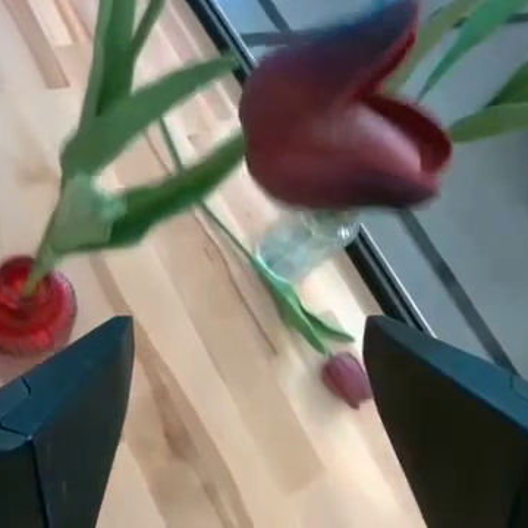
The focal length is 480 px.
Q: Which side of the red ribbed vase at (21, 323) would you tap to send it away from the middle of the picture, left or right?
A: right
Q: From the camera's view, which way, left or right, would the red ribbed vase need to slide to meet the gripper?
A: right
